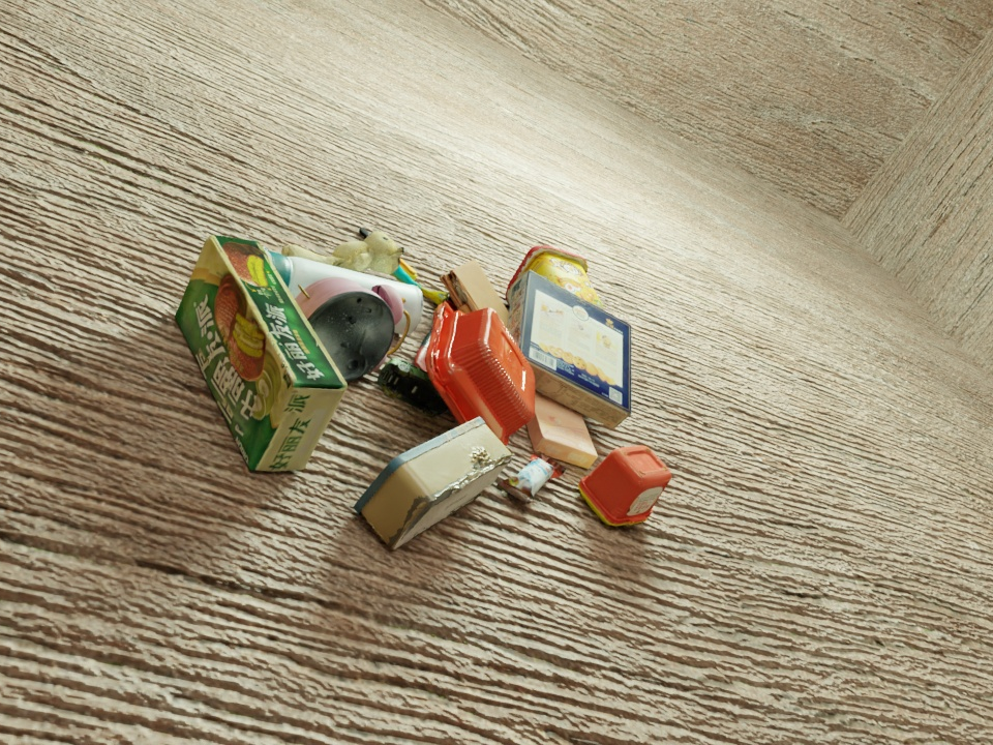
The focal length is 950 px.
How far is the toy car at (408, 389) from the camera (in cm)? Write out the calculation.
Opposite edges: (378, 374), (448, 409)
Real size across the line of sight ≈ 9.2 cm
Apparent size = √((448 - 378)² + (409 - 374)²) = 78 px
Depth = focal length × real size / apparent size = 950 × 9.2 / 78 = 112.1 cm
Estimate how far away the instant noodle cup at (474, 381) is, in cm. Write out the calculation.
Opposite edges: (438, 307), (516, 431)
Real size across the line of sight ≈ 17.4 cm
Apparent size = √((516 - 438)² + (431 - 307)²) = 146 px
Depth = focal length × real size / apparent size = 950 × 17.4 / 146 = 113.2 cm
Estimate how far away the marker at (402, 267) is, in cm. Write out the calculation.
Opposite edges: (358, 228), (417, 285)
Real size across the line of sight ≈ 12.0 cm
Apparent size = √((417 - 358)² + (285 - 228)²) = 82 px
Depth = focal length × real size / apparent size = 950 × 12.0 / 82 = 139.0 cm
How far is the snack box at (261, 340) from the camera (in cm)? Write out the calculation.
Opposite edges: (204, 242), (311, 454)
Real size across the line of sight ≈ 23.8 cm
Apparent size = √((311 - 204)² + (454 - 242)²) = 237 px
Depth = focal length × real size / apparent size = 950 × 23.8 / 237 = 95.4 cm
